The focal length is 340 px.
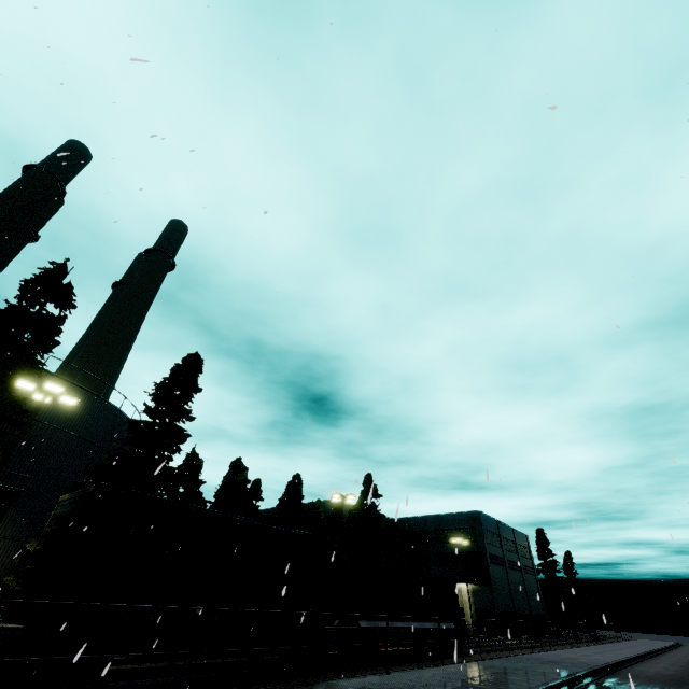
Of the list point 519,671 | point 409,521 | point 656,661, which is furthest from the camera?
point 409,521

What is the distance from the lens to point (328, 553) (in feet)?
55.1

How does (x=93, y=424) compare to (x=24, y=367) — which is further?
(x=93, y=424)

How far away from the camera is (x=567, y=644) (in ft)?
125

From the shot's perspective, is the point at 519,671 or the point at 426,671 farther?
the point at 519,671

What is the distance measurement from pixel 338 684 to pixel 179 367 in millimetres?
20849

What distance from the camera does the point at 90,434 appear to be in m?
24.3

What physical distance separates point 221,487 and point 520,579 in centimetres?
5235

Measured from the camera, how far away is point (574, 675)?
17719 millimetres

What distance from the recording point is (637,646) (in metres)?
43.0

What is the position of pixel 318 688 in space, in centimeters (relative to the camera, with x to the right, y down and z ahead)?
(-90, 1172, 1173)

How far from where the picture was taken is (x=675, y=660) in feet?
105

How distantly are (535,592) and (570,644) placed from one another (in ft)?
88.9

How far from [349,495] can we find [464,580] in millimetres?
34985

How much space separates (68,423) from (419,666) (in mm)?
25746

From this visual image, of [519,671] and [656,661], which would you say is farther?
[656,661]

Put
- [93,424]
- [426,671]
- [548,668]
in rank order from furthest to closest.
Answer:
1. [93,424]
2. [548,668]
3. [426,671]

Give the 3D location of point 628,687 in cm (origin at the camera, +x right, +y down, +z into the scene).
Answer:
(1429, 1728, 1736)

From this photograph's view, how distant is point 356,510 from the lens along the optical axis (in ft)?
123

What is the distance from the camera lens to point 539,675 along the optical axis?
17234 mm

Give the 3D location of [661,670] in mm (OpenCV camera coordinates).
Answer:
(22735, 23352, 24703)

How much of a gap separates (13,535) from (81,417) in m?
7.26

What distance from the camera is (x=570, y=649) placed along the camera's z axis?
32.6 metres
